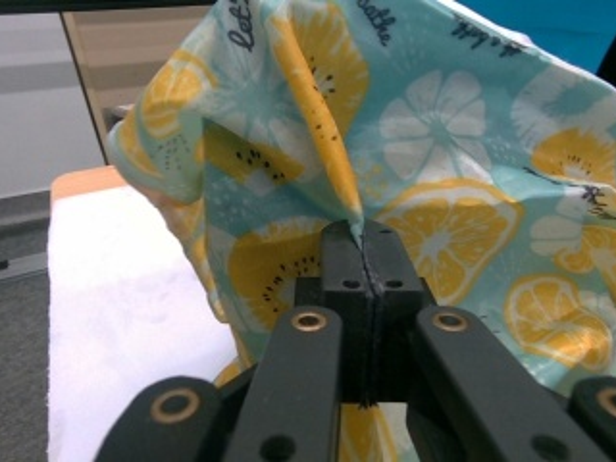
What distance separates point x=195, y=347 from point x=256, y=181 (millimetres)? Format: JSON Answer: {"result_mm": 237}
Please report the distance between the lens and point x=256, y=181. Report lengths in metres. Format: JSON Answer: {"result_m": 0.115}
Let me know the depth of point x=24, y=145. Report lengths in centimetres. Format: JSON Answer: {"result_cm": 131.6}
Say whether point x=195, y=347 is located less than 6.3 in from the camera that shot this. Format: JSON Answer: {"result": false}
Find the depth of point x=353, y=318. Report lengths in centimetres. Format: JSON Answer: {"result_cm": 7.9}
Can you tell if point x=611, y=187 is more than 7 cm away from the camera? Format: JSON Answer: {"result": true}
